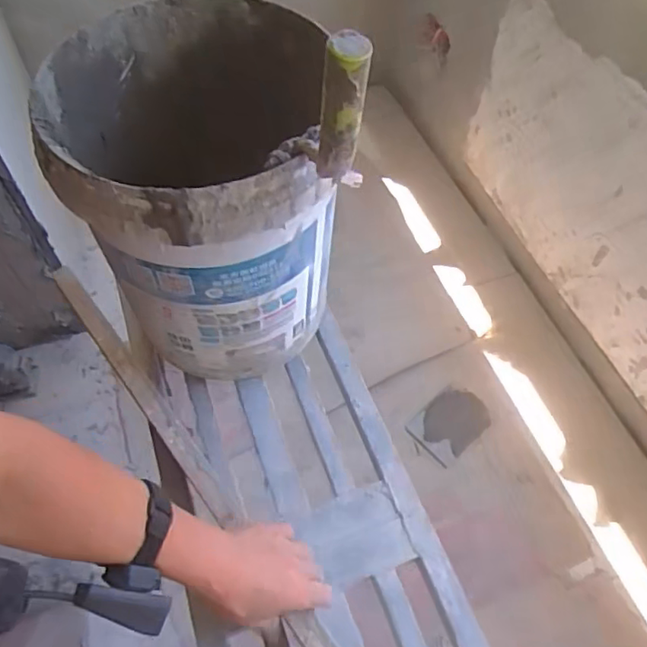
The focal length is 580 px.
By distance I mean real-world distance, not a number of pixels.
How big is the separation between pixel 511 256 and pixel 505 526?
28.48 inches

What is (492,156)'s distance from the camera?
5.306ft

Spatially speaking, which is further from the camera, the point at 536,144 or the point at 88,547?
the point at 536,144

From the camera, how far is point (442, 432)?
1.40 m

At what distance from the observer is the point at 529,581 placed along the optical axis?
1252mm

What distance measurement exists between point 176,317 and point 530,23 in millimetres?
1169

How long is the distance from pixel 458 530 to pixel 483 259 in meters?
0.74

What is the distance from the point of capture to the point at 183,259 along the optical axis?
1.740 feet

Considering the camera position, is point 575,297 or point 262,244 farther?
point 575,297

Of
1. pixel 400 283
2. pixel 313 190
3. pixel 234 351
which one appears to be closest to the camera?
pixel 313 190

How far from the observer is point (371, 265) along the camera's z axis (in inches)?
64.43

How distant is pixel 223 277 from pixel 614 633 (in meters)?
1.12

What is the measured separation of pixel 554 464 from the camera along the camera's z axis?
53.93 inches

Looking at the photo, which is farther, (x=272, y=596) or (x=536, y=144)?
(x=536, y=144)

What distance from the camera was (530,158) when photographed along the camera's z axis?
148.1cm

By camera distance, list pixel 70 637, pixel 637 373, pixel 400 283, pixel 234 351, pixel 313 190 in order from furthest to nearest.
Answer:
pixel 400 283, pixel 637 373, pixel 70 637, pixel 234 351, pixel 313 190

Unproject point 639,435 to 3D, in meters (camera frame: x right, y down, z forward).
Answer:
(0.719, 0.253, 1.361)

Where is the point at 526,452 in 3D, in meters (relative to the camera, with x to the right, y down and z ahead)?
(0.466, 0.296, 1.368)

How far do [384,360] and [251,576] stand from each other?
98.0cm

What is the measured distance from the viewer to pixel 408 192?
68.51 inches

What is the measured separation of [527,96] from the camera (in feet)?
4.76

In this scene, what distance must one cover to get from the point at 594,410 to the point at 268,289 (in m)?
1.09

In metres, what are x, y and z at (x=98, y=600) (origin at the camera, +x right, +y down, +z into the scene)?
(-0.172, 0.211, 0.447)
